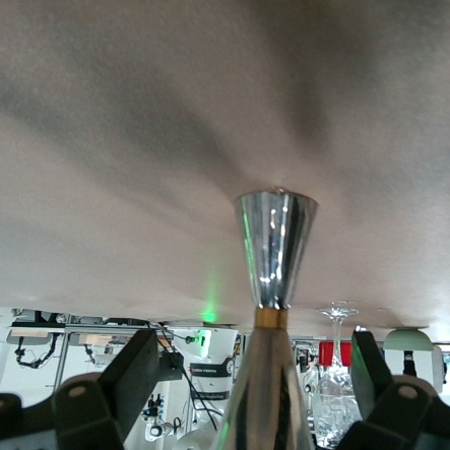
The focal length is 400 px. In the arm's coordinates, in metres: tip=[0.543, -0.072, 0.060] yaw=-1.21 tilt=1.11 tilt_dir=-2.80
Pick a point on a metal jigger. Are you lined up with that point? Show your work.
Metal jigger: at (267, 411)
Spot straight below the gripper: (255, 320)
Gap right in the picture ≈ 0.007 m
Gap up in the picture ≈ 0.013 m (measured parallel to the ground, though from here the point appears below the landing spot)
Picture right, in the arm's axes = (cos(yaw), sin(yaw)) = (cos(-1.21), sin(-1.21)) = (0.353, -0.936)
Picture up, in the arm's axes = (-sin(yaw), cos(yaw)) = (0.936, 0.353)
Move = gap right · picture right + gap up · picture up = 0.007 · (0.353, -0.936) + 0.013 · (0.936, 0.353) = (0.015, -0.002) m
Target = tip + move = (0.543, -0.072) + (0.015, -0.002) = (0.558, -0.074) m
Distance to move = √(0.015² + (-0.002)²) = 0.015 m
Lined up (within 0.02 m)? 0.015 < 0.02, so yes
